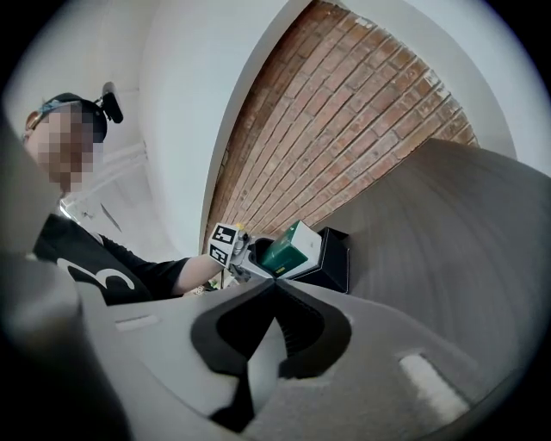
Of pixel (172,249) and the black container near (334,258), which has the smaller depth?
black container near (334,258)
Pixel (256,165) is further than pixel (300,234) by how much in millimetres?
435
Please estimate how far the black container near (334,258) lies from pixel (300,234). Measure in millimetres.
85
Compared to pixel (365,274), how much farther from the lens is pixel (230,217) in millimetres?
883
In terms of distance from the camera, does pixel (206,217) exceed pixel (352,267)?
yes
